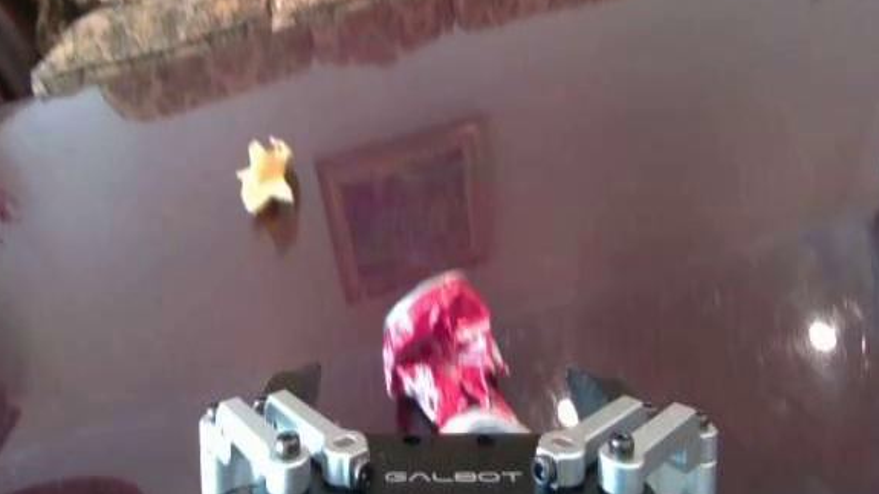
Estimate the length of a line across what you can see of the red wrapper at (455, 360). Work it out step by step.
Real size ≈ 6.6 cm
Opposite edges: (385, 381), (499, 347)
Size in the image = √((499 − 385)² + (381 − 347)²) = 119 px
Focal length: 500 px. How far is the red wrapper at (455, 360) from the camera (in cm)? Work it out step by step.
Depth = focal length × real size / size in the image = 500 × 6.6 / 119 = 27.7 cm
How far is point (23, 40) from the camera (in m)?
1.108
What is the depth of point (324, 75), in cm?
63.5
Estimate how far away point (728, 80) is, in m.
0.475
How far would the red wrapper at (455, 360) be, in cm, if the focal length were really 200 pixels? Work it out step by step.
Depth = focal length × real size / size in the image = 200 × 6.6 / 119 = 11.1 cm
